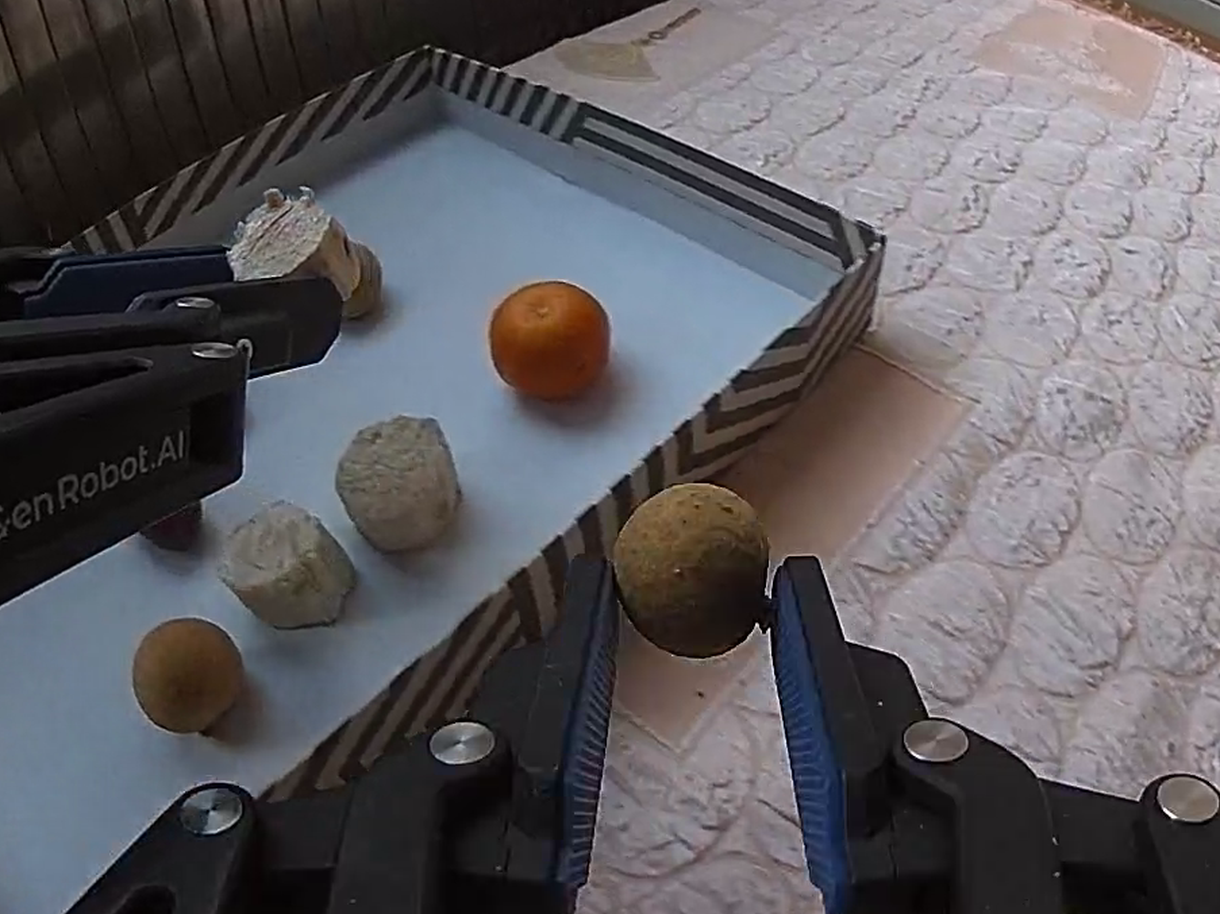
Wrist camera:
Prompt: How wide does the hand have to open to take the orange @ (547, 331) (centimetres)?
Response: ~3.3 centimetres.

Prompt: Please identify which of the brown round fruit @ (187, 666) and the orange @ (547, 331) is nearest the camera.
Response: The brown round fruit.

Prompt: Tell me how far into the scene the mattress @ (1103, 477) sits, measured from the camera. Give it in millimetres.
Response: ~221 millimetres.

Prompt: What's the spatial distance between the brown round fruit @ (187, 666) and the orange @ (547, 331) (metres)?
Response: ~0.126 metres.

